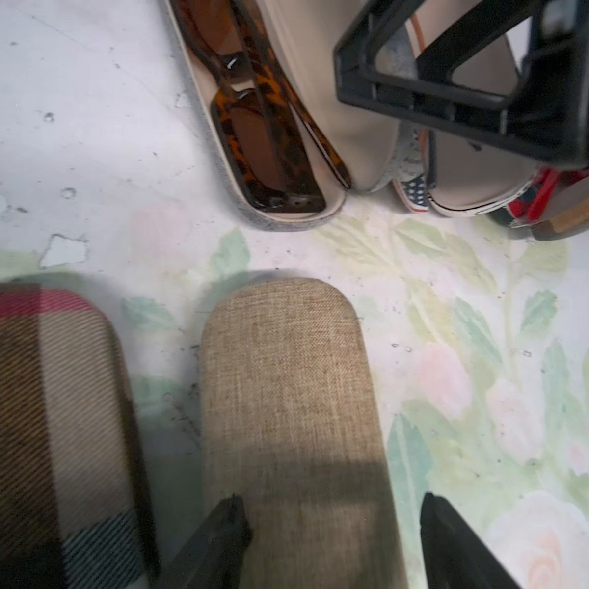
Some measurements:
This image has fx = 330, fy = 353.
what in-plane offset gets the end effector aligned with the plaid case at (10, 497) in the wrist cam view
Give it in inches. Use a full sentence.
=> The planar move that aligns the end effector with the plaid case at (10, 497) is 3.2 inches left and 0.5 inches up.
